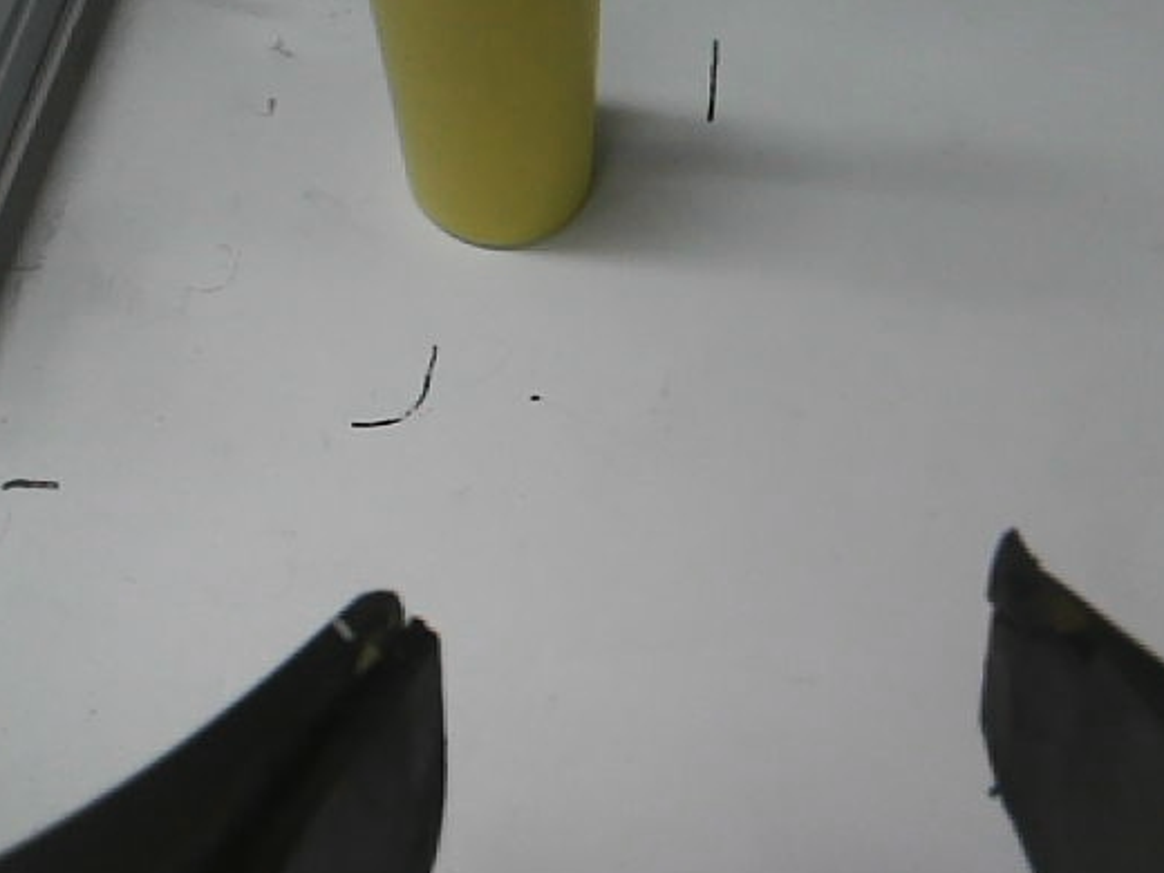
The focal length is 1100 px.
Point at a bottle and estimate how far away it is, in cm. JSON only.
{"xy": [477, 52], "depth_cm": 28.7}
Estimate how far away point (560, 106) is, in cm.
32.2
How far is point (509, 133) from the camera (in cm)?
32.0
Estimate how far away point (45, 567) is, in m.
0.315
